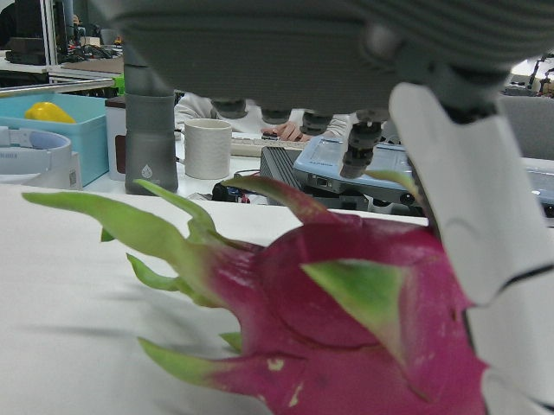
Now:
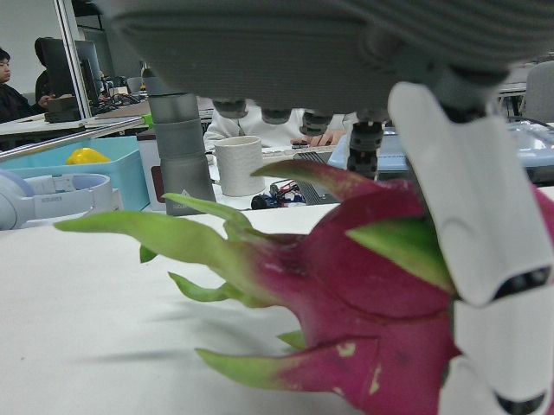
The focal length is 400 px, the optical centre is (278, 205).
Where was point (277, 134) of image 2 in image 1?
[250, 120]
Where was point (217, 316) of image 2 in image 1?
[163, 305]
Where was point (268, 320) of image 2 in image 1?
[212, 316]
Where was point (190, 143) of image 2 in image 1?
[161, 119]
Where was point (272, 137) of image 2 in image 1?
[244, 123]
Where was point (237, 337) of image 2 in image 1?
[180, 330]
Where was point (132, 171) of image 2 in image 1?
[94, 136]
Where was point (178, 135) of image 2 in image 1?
[149, 109]
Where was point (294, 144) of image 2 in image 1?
[264, 134]
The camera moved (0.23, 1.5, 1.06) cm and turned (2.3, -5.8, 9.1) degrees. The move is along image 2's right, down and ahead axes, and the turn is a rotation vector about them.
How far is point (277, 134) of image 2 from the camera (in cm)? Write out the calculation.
Same point in image 1: (250, 120)
Lens distortion: small
Corrected for the turn = (250, 120) rotated by (-2.3, 5.8, -9.1) degrees = (279, 139)
Disparity in y = 139 - 134 = 5 px, too small to triangulate
Estimated depth ≈ 130.8 cm
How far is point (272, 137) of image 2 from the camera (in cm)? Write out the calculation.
Same point in image 1: (244, 123)
Lens distortion: small
Corrected for the turn = (244, 123) rotated by (-2.3, 5.8, -9.1) degrees = (273, 143)
Disparity in y = 143 - 137 = 6 px, too small to triangulate
Estimated depth ≈ 131.5 cm
